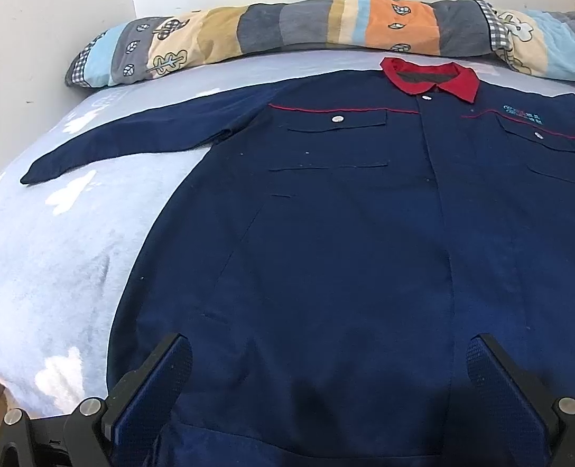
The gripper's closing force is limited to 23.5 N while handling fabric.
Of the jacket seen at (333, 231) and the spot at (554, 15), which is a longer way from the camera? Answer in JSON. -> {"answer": "spot at (554, 15)"}
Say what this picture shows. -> The picture shows a dark blue long-sleeved garment laid flat on a light surface, with a patchwork bolster behind it and a gripper in front.
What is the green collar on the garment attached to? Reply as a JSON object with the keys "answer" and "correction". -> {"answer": "The collar is attached to the neck of a navy blue garment.", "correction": "The collar is red, not green."}
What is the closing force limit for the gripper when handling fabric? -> The closing force limit is 23.5 N.
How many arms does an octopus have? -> An octopus has eight arms.
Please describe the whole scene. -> A navy blue garment with a red collar and red piping is spread out on a pale sheet with white shapes on it. A long padded roll in patchwork fabric, with orange, grey, blue and checked sections, lies along the back. Two dark gripper fingers reach in from the bottom corners.
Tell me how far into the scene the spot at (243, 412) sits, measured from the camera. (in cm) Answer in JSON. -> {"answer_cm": 17.6}
